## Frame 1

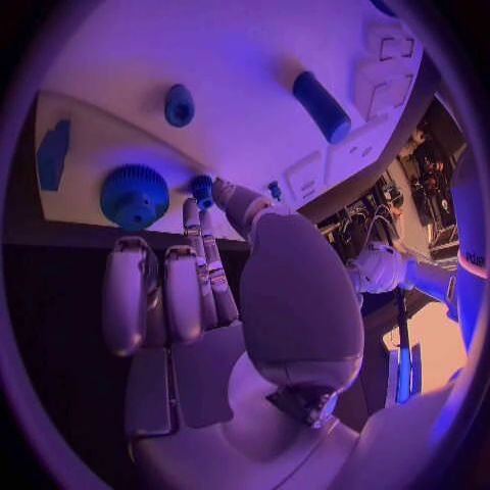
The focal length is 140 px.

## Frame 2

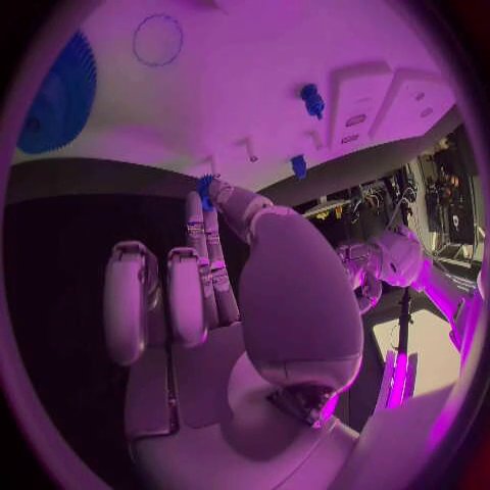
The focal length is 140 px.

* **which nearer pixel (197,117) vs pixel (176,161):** pixel (197,117)
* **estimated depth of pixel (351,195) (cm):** 110
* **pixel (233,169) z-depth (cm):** 17
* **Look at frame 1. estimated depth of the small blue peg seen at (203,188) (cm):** 12
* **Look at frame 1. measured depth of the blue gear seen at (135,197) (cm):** 8
